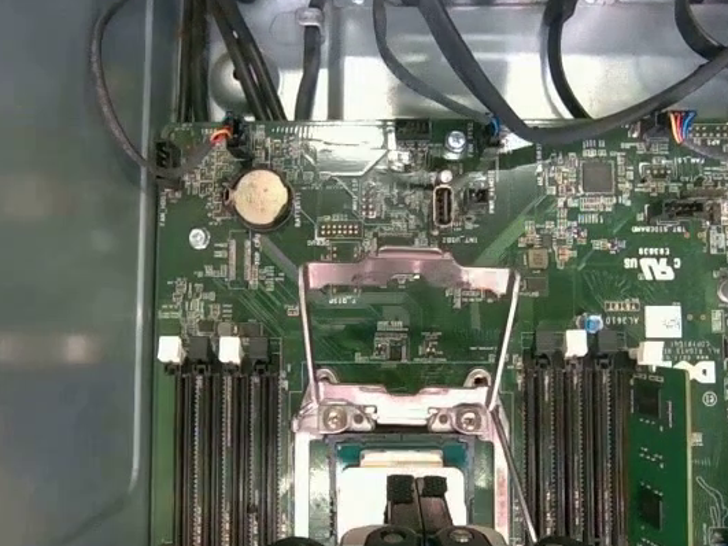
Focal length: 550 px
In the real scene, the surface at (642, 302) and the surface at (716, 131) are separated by 7 centimetres, point to point.
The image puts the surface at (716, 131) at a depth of 20 centimetres.
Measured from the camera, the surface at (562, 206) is 20 centimetres away.
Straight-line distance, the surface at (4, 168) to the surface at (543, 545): 15 centimetres.
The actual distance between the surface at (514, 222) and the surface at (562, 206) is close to 2 centimetres.
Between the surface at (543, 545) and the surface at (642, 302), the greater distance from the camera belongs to the surface at (642, 302).
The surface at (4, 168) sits 13 centimetres from the camera.
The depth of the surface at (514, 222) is 20 centimetres.
